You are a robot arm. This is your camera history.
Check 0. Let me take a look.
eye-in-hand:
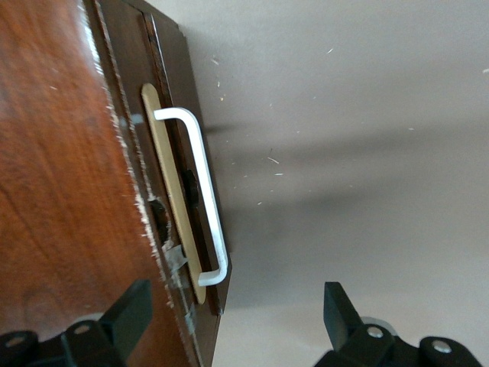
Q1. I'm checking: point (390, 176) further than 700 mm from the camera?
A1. nope

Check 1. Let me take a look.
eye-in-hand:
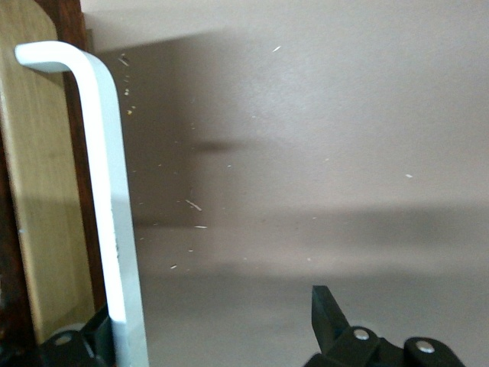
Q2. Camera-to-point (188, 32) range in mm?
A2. Along the camera's viewing axis, point (188, 32) is 249 mm out.

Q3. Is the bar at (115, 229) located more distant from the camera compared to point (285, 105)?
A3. nope

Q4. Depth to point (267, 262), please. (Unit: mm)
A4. Point (267, 262) lies at roughly 262 mm from the camera.

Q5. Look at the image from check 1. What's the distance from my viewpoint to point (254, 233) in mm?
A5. Point (254, 233) has a depth from the camera of 261 mm.

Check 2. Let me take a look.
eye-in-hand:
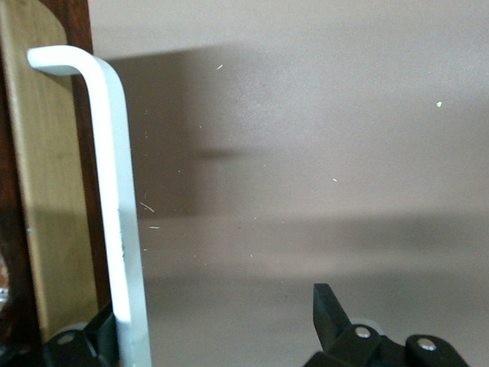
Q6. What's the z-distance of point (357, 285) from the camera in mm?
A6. Point (357, 285) has a depth from the camera of 269 mm.

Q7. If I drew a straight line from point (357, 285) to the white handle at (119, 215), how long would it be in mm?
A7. Measured point to point, point (357, 285) and the white handle at (119, 215) are 231 mm apart.

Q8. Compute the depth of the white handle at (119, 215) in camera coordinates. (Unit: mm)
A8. The estimated depth of the white handle at (119, 215) from the camera is 113 mm.

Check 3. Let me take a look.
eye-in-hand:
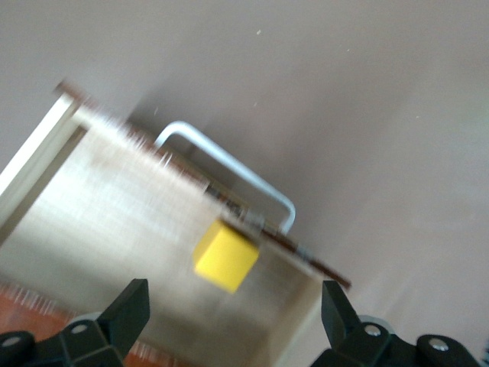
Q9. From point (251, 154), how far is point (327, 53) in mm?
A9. The straight-line distance between point (251, 154) and point (327, 53) is 197 mm.

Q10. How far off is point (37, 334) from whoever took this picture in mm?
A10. Looking through the camera, point (37, 334) is about 223 mm away.

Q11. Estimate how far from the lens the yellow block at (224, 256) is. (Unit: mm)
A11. The estimated depth of the yellow block at (224, 256) from the camera is 296 mm.

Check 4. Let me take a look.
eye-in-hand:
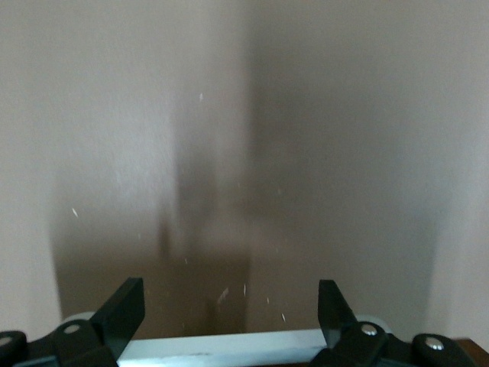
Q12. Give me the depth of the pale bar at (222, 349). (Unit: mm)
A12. The distance between the lens and the pale bar at (222, 349) is 134 mm.

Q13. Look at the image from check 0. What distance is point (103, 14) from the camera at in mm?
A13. The distance from the camera to point (103, 14) is 174 mm.

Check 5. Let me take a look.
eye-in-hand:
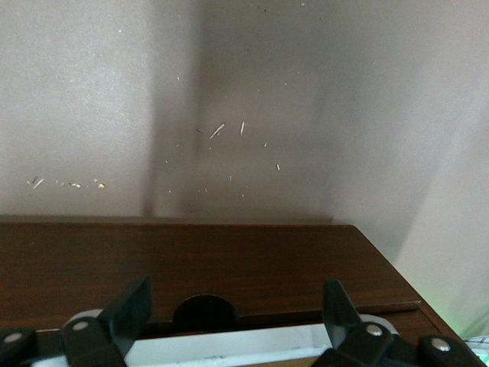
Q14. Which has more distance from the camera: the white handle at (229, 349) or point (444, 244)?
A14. Between the white handle at (229, 349) and point (444, 244), the one that lies farther from the camera is point (444, 244).

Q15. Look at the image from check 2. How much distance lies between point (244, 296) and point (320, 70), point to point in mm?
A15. The estimated distance from point (320, 70) to point (244, 296) is 221 mm.

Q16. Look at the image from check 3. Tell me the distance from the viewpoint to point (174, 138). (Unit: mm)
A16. Relative to the camera, point (174, 138) sits at a depth of 428 mm.

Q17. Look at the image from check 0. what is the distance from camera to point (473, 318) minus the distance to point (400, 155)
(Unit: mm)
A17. The difference in camera distance, point (473, 318) minus point (400, 155), is 76 mm.

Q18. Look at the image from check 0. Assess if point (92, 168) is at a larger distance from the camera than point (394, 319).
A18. nope

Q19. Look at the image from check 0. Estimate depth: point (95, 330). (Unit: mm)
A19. From where the picture was taken, point (95, 330) is about 108 mm away.

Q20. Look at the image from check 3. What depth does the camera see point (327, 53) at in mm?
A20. The distance between the camera and point (327, 53) comes out to 461 mm.

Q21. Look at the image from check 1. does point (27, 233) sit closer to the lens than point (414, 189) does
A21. yep

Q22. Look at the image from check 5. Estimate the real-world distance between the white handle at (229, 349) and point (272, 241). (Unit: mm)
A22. Taking depth into account, the white handle at (229, 349) and point (272, 241) are 133 mm apart.

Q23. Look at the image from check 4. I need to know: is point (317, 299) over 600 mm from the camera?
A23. nope

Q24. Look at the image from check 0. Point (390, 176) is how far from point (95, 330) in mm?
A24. Taking depth into account, point (95, 330) and point (390, 176) are 389 mm apart.

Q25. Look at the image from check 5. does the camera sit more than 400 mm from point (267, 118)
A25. nope

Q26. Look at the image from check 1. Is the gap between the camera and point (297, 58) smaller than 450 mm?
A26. yep

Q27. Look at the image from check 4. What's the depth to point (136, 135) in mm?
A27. The distance from the camera to point (136, 135) is 243 mm.

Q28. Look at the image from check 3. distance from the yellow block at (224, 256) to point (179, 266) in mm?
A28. As the crow flies, the yellow block at (224, 256) to point (179, 266) is 62 mm.

